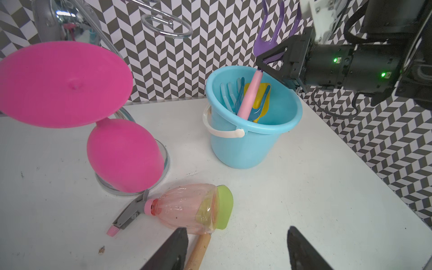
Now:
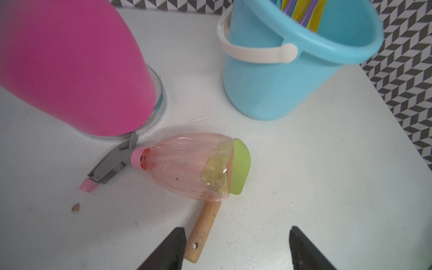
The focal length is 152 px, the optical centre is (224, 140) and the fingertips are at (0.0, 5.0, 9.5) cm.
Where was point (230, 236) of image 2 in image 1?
[219, 266]
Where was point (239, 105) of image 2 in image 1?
[223, 160]
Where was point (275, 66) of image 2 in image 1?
[237, 138]
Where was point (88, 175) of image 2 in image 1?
[113, 223]
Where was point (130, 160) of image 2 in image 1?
[144, 208]
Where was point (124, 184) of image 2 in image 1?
[138, 228]
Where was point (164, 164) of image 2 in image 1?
[167, 209]
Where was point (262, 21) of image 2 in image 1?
[223, 118]
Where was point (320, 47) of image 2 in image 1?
[256, 128]
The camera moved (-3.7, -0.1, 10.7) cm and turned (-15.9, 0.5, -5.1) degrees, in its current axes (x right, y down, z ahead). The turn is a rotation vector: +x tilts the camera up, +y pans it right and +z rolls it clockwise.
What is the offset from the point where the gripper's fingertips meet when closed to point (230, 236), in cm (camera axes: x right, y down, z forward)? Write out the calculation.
In image 1: (219, 266)
Lens distortion: small, but non-square pixels can throw off triangulation
Estimated depth: about 23.2 cm
Right of the camera: about 0.9 cm
Down from the camera: about 13.8 cm
From the fingertips = (right, down, depth) - fingertips = (0.9, 13.8, 23.2) - (0.0, 5.0, 9.5) = (0.9, 8.8, 13.7) cm
Between the fingers? no
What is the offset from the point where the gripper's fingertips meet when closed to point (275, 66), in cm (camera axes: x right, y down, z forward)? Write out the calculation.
In image 1: (237, 138)
Lens distortion: small
Corrected for the turn = (237, 138) rotated by (15.9, -0.5, 5.1) degrees = (238, 96)
Disparity in x = 238 - 275 = -37 px
Pixels from centre = 238 - 224 = 14 px
Depth = (focal length * move right - pixels from centre * move ahead) / disparity = (152 * (-3.7) - 14 * 10.7) / (-37) = (-562.4 - 149.8) / (-37) = -712.2 / (-37) = 19.2 cm
Right of the camera: about 6.5 cm
Down from the camera: about -8.9 cm
From the fingertips = (right, down, depth) - fingertips = (6.5, -8.9, 19.2) - (0.0, 5.0, 9.5) = (6.5, -13.9, 9.7) cm
Between the fingers? no
